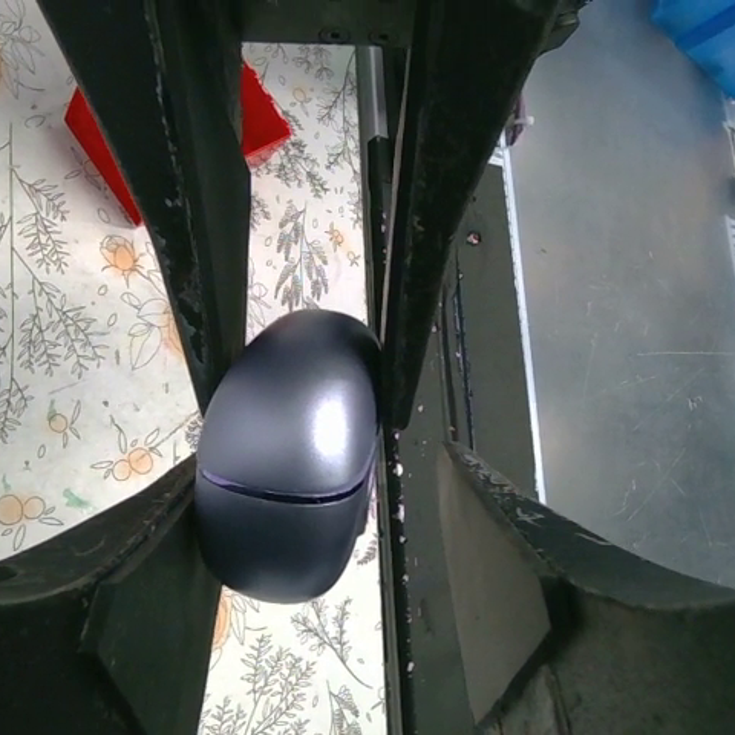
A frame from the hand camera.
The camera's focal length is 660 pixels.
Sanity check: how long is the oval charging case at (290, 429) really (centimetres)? 5.0 centimetres
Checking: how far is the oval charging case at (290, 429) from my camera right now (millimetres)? 101 millimetres
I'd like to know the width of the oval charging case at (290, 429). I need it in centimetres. 2.9 centimetres
